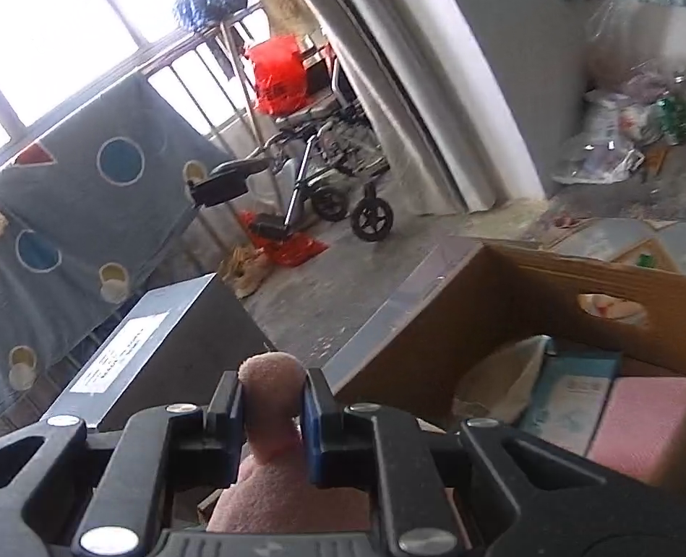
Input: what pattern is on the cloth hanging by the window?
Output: Coloured circles with pale outlines
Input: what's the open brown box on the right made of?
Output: Looks like cardboard
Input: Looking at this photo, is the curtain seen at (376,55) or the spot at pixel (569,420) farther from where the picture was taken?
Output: the curtain seen at (376,55)
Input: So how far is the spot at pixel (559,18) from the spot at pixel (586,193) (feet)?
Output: approximately 2 ft
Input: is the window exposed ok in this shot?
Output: No, the window is blown out to white.
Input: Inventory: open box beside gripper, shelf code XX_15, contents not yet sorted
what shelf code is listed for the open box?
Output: The shelf code listed is XX_15.
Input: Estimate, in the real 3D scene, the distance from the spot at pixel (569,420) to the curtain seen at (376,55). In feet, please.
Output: approximately 5 ft
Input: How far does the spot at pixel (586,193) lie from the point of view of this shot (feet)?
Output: approximately 5 ft
